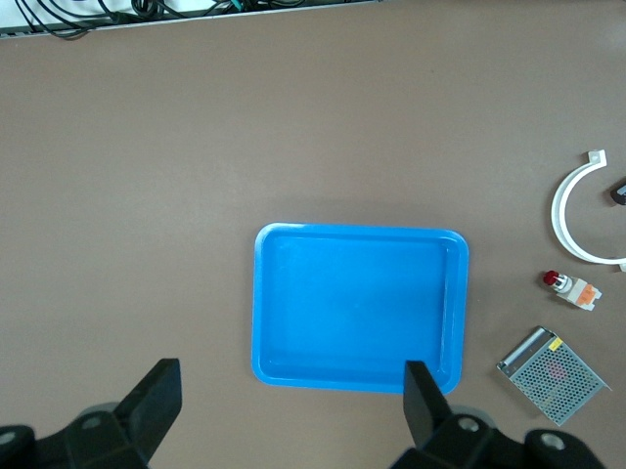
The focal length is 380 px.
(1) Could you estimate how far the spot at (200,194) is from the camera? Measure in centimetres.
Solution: Approximately 63.0 cm.
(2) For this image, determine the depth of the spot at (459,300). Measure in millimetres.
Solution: Looks like 594 mm.
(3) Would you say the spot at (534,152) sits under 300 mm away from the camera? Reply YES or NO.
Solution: NO
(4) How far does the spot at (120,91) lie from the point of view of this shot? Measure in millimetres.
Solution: Estimated at 628 mm.
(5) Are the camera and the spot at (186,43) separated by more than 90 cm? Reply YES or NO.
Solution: NO
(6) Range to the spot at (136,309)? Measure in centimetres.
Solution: Depth: 64.4 cm.
